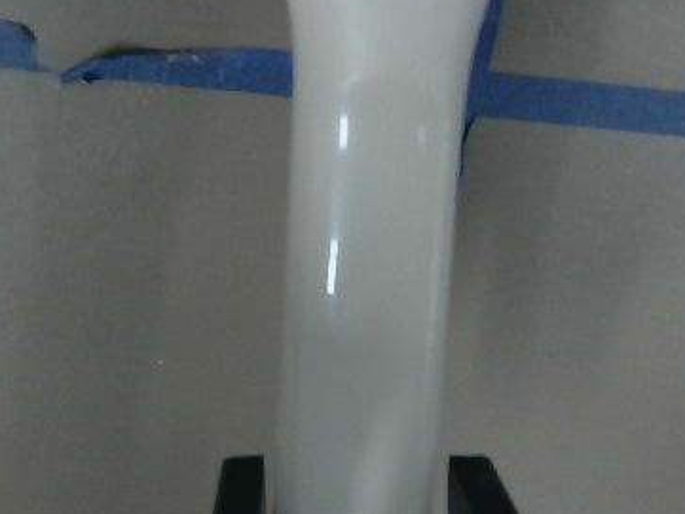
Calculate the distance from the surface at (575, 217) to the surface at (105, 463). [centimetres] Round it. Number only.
13

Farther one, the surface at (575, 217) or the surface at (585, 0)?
surface at (575, 217)

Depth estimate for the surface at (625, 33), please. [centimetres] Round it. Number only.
17

